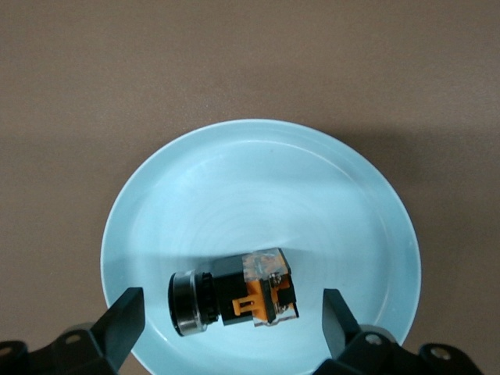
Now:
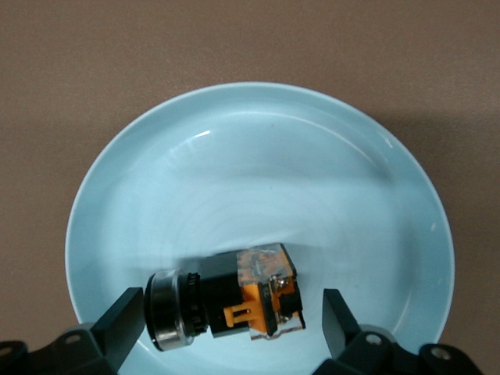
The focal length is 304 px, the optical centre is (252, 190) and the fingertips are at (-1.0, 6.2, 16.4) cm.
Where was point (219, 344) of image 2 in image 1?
[228, 330]
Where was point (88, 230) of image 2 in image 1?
[119, 236]
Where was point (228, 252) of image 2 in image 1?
[235, 255]
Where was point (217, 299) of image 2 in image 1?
[226, 292]
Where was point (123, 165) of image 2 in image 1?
[148, 184]
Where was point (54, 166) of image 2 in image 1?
[89, 183]
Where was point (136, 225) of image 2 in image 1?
[158, 232]
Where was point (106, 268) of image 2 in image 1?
[133, 267]
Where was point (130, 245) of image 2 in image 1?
[153, 248]
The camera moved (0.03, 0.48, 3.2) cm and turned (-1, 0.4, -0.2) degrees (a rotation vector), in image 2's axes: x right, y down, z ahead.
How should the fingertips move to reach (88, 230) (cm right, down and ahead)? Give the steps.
In image 1: (119, 236)
Lens distortion: small
Corrected for the turn = (119, 236) rotated by (1, -0.4, 0.2) degrees = (117, 230)
Disparity in x = 117 − 88 = 29 px
Pixels from centre = 117 − 252 = -135 px
Depth = (focal length × move right − pixels from centre × move ahead) ÷ disparity = (304 × 0.03 − (-135) × 3.2) ÷ 29 = (9.12 − (-432)) ÷ 29 = 441.12 ÷ 29 = 15.2 cm
Right of the camera = (x − centre x) × depth ÷ focal length = (88 − 252) × 15.2 ÷ 304 = -8.2 cm
Down from the camera = (y − centre y) × depth ÷ focal length = (230 − 190) × 15.2 ÷ 304 = 2.0 cm
Offset = (right, down, depth) − fingertips = (-8.2, 2.0, 15.2) − (-1.0, 6.2, 16.4) = (-7.2, -4.2, -1.2) cm
If I closed now, would that point be between the fingertips? no
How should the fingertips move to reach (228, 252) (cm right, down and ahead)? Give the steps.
In image 1: (235, 255)
Lens distortion: small
Corrected for the turn = (235, 255) rotated by (1, -0.4, 0.2) degrees = (233, 249)
Disparity in x = 233 − 228 = 5 px, too small to triangulate
Depth ≈ 15.7 cm
Right of the camera = (x − centre x) × depth ÷ focal length = (228 − 252) × 15.7 ÷ 304 = -1.2 cm
Down from the camera = (y − centre y) × depth ÷ focal length = (252 − 190) × 15.7 ÷ 304 = 3.2 cm
Offset = (right, down, depth) − fingertips = (-1.2, 3.2, 15.7) − (-1.0, 6.2, 16.4) = (-0.2, -3.0, -0.7) cm
If I closed now, would that point be between the fingertips? no
